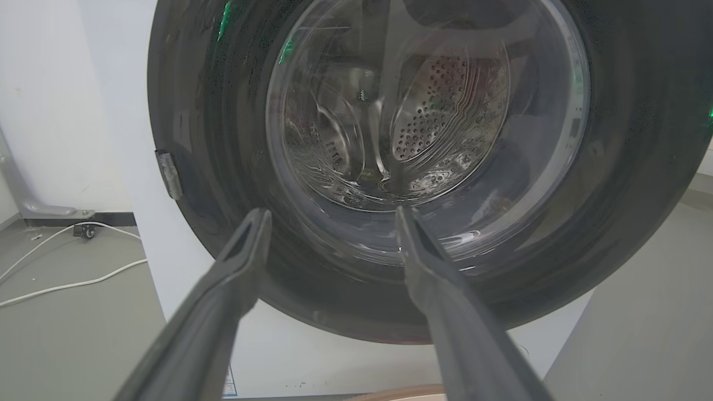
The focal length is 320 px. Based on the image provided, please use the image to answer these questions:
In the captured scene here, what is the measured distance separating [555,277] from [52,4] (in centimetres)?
112.5

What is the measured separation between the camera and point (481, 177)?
41.4cm

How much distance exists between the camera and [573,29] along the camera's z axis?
0.935 feet

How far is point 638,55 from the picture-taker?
277mm

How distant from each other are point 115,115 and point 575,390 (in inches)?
32.66

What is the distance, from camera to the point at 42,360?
570 millimetres

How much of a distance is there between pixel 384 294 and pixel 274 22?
1.016ft

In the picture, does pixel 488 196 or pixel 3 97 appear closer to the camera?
pixel 488 196

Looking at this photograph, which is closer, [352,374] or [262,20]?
[262,20]

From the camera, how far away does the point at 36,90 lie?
29.54 inches

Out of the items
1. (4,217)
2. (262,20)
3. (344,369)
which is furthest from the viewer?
(4,217)

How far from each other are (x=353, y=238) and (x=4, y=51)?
101.2 cm

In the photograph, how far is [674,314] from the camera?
768 mm

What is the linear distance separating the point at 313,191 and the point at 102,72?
0.765ft

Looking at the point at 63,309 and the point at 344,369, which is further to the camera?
the point at 63,309

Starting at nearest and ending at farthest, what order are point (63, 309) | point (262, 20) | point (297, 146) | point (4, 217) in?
1. point (262, 20)
2. point (297, 146)
3. point (63, 309)
4. point (4, 217)

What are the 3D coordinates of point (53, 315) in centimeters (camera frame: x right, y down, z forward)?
(-68.7, 26.3, 66.5)

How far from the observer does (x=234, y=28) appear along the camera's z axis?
0.251 metres

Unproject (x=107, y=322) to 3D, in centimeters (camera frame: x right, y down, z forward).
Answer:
(-54.8, 27.0, 66.2)

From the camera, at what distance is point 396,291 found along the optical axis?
0.387 m

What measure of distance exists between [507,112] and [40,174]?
3.954ft

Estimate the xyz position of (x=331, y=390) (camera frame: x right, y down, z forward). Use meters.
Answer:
(-0.041, 0.312, 0.518)

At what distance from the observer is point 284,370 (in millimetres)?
481
